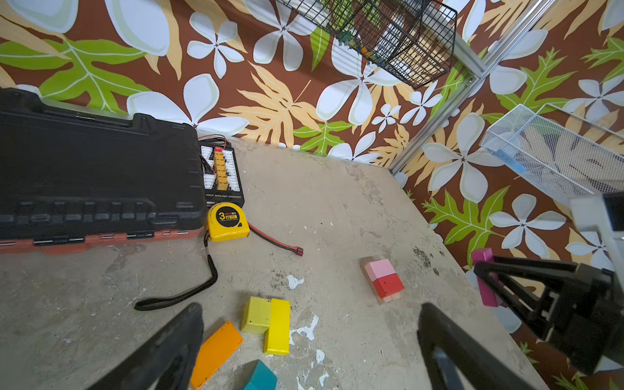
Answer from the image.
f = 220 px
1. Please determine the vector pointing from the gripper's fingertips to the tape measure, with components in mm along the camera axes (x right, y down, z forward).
(-120, -3, 230)
